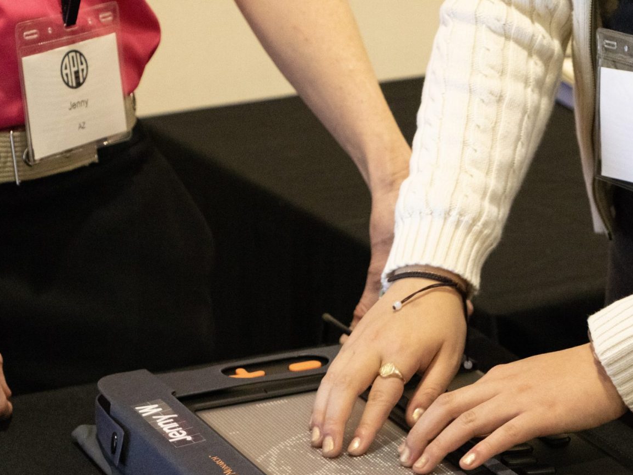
how far away is the black cord bracelet from the camera in this shot
[m] Leave out the unit.
Answer: 1.275
how far away is point (593,384) from the camera in this shot
[m] Leave out the unit.
Answer: 1.167
how far away is point (155,280) from the camera in this shot
[m] Leave out the unit.
Answer: 1.527
how far away is point (191,473) from the camera in this shot
[m] Leave out the unit.
Answer: 1.085
how far away is point (456,419) from the camera in this shot
[m] Leave out the unit.
Answer: 1.152
What's the straight distance from the black cord bracelet seen at (432,285) over to point (191,473) (m)? Leave out the unit.
Answer: 0.281
